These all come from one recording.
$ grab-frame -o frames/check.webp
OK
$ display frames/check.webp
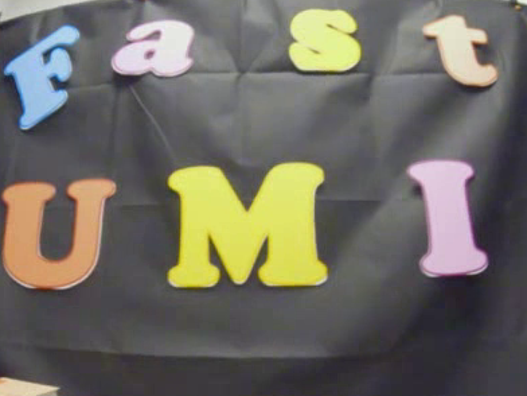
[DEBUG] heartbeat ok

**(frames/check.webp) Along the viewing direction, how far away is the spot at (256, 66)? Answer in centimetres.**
110.0 cm

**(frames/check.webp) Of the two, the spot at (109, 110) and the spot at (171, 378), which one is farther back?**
the spot at (109, 110)

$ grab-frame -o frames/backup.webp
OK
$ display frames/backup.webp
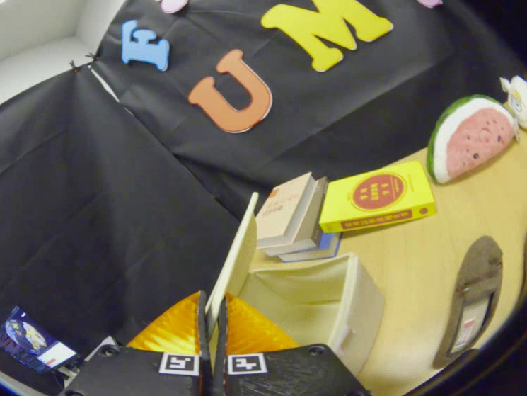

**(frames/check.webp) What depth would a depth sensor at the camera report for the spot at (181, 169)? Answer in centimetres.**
103.6 cm

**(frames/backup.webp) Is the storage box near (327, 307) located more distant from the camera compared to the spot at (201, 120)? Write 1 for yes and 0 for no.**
0

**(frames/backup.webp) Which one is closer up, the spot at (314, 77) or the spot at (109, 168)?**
the spot at (314, 77)

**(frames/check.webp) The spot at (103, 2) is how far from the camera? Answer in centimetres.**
123.2 cm

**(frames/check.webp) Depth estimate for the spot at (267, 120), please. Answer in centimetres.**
105.0 cm

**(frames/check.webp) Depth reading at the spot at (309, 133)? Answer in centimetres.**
103.7 cm

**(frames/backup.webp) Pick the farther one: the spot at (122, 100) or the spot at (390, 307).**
the spot at (122, 100)

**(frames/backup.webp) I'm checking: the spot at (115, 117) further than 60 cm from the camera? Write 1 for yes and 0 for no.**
1

